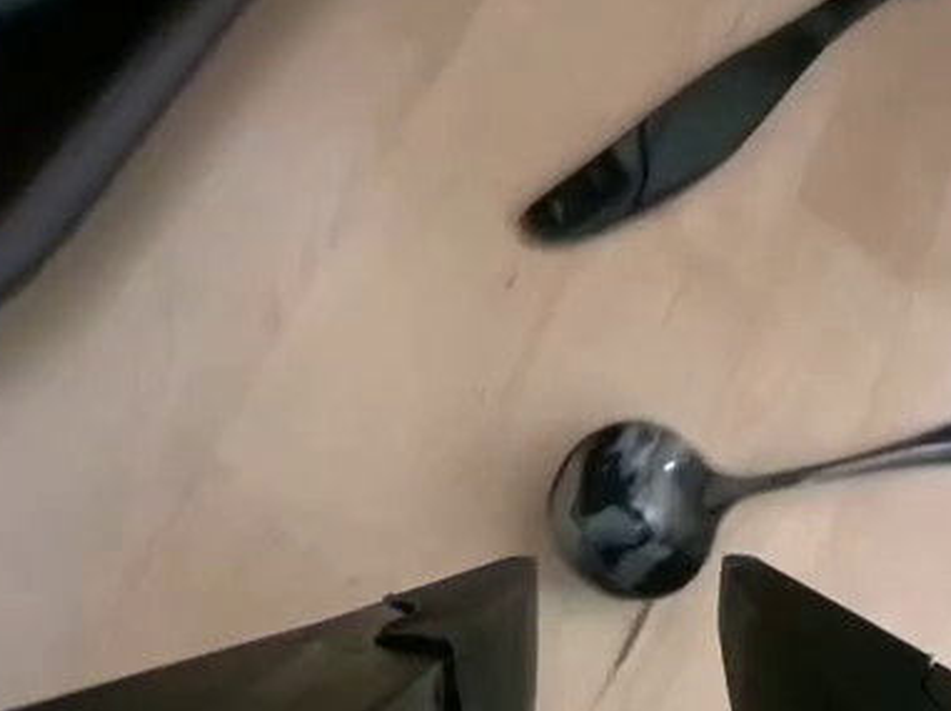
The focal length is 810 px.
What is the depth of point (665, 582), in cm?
16.9
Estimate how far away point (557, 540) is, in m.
0.159
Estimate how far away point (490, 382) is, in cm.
17.4
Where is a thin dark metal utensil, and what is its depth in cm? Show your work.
Location: (680, 143)
Opposite edges: (689, 84), (737, 147)
Size in the image = sqrt((737 - 689)^2 + (147 - 84)^2) = 79 px
True size ≈ 2.0 cm
Distance = focal length * true size / size in the image = 810 * 2.0 / 79 = 20.5 cm
